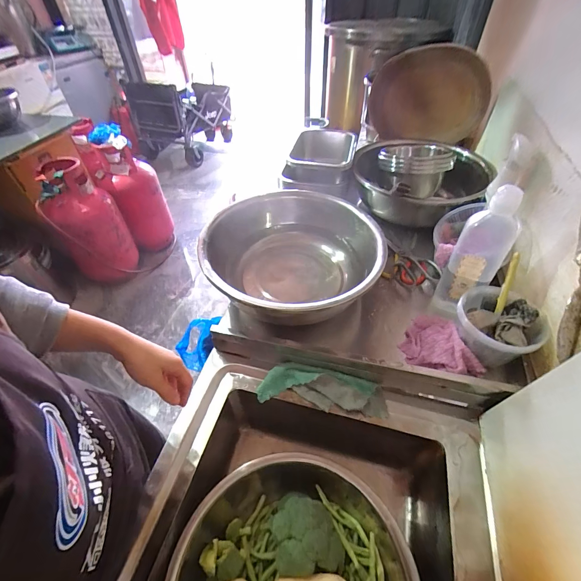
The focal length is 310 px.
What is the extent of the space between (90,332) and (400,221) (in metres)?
0.785

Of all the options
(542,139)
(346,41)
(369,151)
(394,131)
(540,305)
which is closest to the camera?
(540,305)

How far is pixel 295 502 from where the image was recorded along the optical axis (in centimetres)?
57.8

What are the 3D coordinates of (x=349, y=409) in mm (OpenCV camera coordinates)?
(108, 219, 575)

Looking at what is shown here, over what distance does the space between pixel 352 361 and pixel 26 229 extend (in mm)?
1742

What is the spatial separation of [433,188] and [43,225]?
1.752 metres

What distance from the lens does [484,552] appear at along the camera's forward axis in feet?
1.459

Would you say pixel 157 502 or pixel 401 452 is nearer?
pixel 157 502

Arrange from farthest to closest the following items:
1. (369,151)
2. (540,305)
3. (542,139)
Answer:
1. (369,151)
2. (542,139)
3. (540,305)

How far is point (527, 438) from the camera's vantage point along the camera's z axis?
1.517ft

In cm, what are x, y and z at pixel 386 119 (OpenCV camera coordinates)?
(35.3, -62.7, 114.5)

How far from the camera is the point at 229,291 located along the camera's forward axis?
56.6cm

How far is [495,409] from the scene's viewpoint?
533mm

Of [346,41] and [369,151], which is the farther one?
[346,41]

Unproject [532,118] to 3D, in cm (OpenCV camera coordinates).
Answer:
(54.4, -38.6, 70.1)

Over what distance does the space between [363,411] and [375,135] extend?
100.9 cm

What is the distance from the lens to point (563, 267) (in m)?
0.512

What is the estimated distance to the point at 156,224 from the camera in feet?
6.268

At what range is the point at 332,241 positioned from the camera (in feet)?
2.577

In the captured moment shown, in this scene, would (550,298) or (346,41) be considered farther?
(346,41)

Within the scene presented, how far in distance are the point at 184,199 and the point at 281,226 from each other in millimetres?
2103

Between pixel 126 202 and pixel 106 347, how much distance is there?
162.9 cm

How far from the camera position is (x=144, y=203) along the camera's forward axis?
1.826 meters
